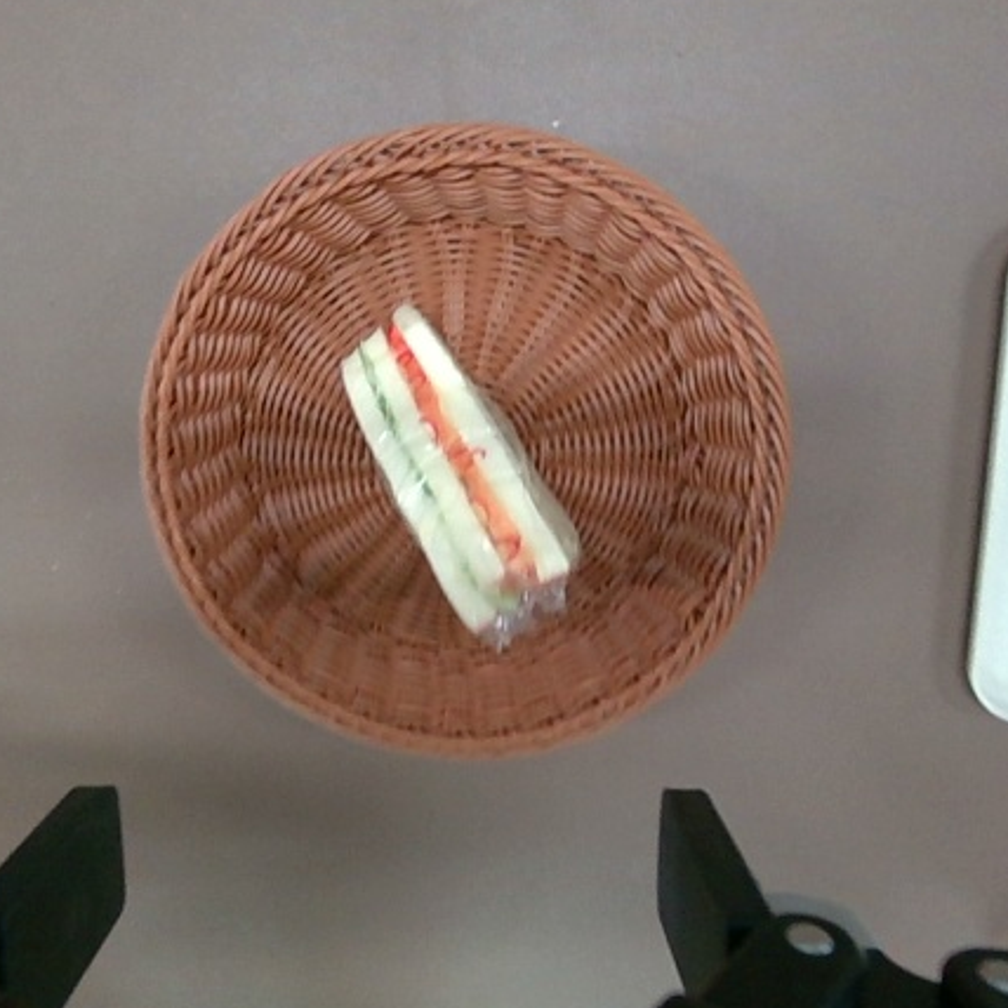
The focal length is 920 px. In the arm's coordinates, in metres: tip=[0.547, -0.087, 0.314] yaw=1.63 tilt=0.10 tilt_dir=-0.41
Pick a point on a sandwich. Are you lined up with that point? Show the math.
Sandwich: pixel (462, 483)
Going straight down, the gripper lands at: (455, 507)
Offset right in the picture ≈ 0.002 m
Offset up in the picture ≈ 0.008 m
Picture right, in the arm's axes = (cos(yaw), sin(yaw)) = (cos(1.63), sin(1.63)) = (-0.059, 0.998)
Picture up, in the arm's axes = (-sin(yaw), cos(yaw)) = (-0.998, -0.059)
Move = offset right * picture right + offset up * picture up = 0.002 * (-0.059, 0.998) + 0.008 * (-0.998, -0.059) = (-0.008, 0.002) m
Target = tip + move = (0.547, -0.087) + (-0.008, 0.002) = (0.539, -0.085) m
Distance to move = sqrt((-0.008)^2 + 0.002^2) = 0.008 m
Lined up (within 0.02 m)? 0.008 < 0.02, so yes
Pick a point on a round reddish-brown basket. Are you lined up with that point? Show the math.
Round reddish-brown basket: pixel (248, 401)
Going straight down, the gripper lands at: (455, 507)
Offset right in the picture ≈ -0.106 m
Offset up in the picture ≈ 0.030 m
Picture right, in the arm's axes = (cos(yaw), sin(yaw)) = (cos(1.63), sin(1.63)) = (-0.059, 0.998)
Picture up, in the arm's axes = (-sin(yaw), cos(yaw)) = (-0.998, -0.059)
Move = offset right * picture right + offset up * picture up = -0.106 * (-0.059, 0.998) + 0.030 * (-0.998, -0.059) = (-0.024, -0.108) m
Target = tip + move = (0.547, -0.087) + (-0.024, -0.108) = (0.523, -0.195) m
Distance to move = sqrt((-0.024)^2 + (-0.108)^2) = 0.111 m
Lined up (within 0.02 m)? 0.111 >= 0.02, so no
